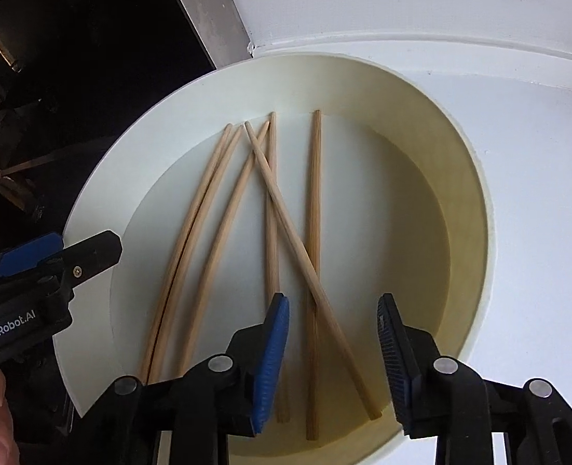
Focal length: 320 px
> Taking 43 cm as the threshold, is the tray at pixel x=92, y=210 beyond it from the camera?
nope
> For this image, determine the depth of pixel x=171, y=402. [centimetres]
7.2 cm
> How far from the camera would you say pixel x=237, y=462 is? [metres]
0.141 m
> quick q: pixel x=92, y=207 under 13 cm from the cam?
nope
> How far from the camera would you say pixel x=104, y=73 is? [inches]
11.2 in
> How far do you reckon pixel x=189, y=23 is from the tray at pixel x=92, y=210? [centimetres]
17.4 cm
